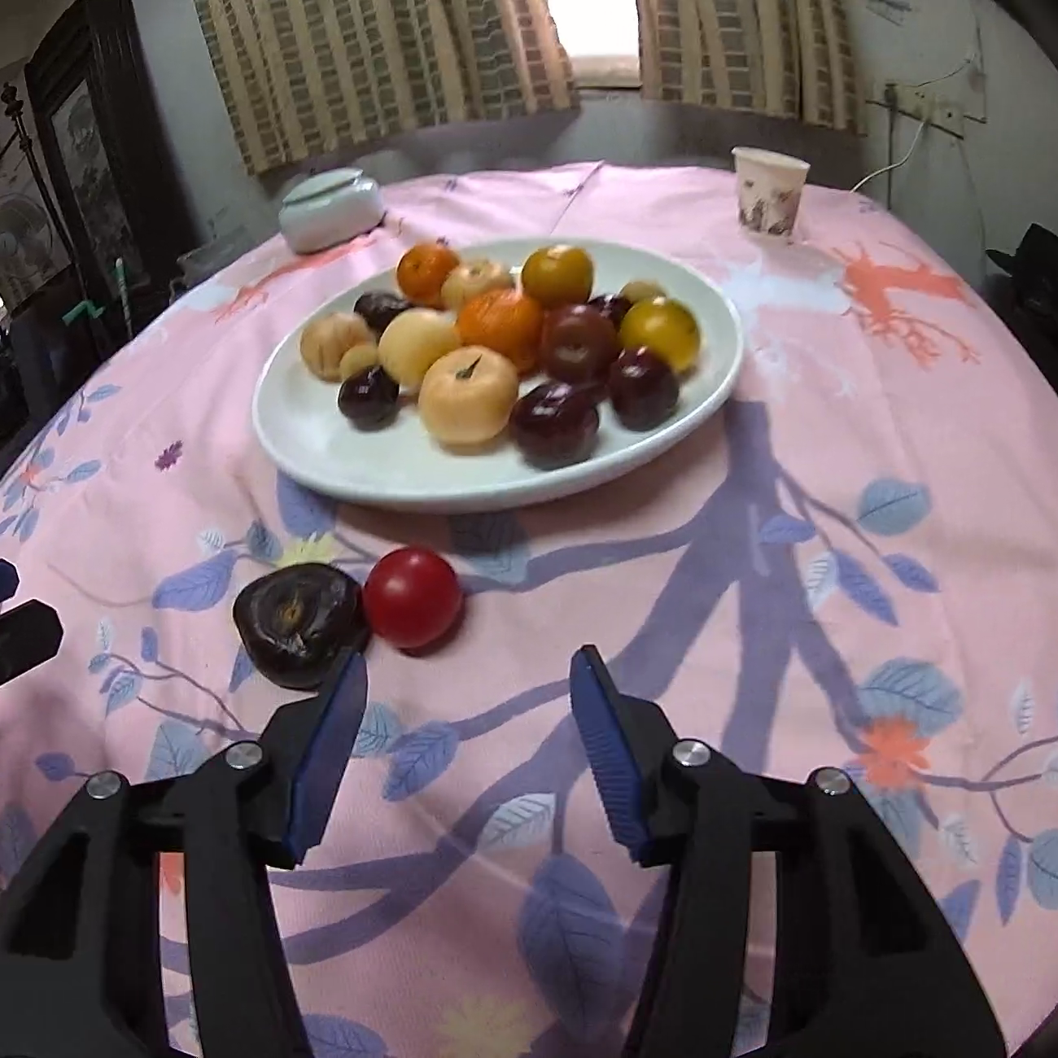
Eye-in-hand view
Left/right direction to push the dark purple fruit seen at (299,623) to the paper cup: right.
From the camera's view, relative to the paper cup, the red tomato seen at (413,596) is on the left.
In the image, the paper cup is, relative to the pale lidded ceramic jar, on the right.
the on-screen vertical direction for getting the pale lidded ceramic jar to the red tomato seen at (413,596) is down
